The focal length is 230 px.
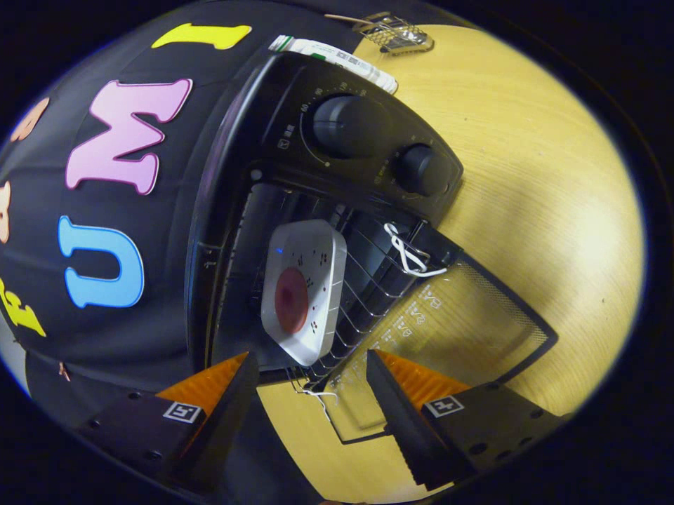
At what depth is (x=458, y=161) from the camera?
6.15 inches

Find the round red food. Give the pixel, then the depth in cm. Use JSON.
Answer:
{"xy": [291, 300], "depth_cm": 23.1}

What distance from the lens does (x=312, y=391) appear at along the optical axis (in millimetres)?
218

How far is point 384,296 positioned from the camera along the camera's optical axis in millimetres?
180

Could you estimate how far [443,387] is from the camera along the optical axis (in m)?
0.09

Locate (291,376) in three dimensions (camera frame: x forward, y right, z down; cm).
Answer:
(24.1, -5.3, 17.7)

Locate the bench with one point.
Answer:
(546, 175)

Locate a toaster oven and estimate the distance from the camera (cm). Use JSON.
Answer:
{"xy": [349, 175], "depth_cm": 11.2}

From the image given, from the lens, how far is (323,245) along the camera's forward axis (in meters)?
0.20

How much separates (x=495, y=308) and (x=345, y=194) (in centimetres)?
15.6

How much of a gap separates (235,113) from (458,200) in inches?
8.03

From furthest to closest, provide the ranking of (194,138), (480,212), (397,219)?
1. (194,138)
2. (480,212)
3. (397,219)

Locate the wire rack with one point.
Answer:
(363, 294)

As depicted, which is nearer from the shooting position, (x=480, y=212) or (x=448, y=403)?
(x=448, y=403)

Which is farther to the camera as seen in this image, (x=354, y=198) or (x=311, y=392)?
(x=311, y=392)

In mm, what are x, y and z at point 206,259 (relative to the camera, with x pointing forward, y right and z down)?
(98, -63, 3)

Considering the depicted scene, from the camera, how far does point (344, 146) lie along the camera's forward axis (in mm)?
92

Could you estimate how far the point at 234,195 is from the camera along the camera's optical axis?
89 millimetres

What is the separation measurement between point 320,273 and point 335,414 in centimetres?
26.0

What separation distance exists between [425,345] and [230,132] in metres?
0.24

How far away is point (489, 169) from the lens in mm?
169
